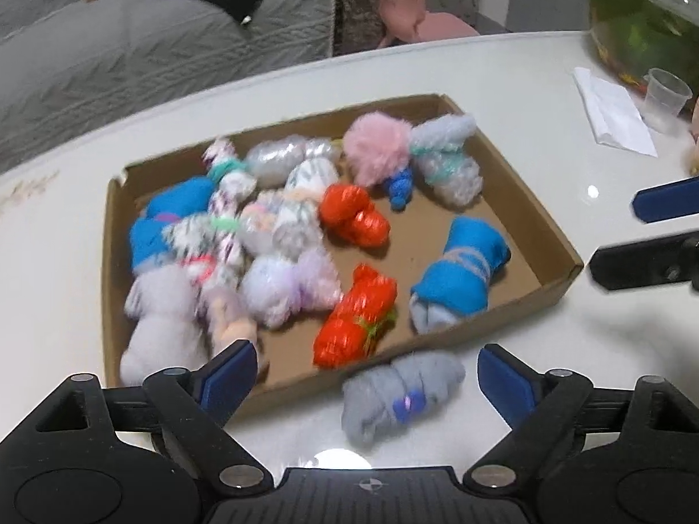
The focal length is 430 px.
Facing the same way as the lens, would the cardboard tray seen at (x=543, y=265) be off to your right or left? Right.
To slip past the cardboard tray seen at (x=543, y=265) without contact, should the gripper travel along the left or right part of the frame? Left.
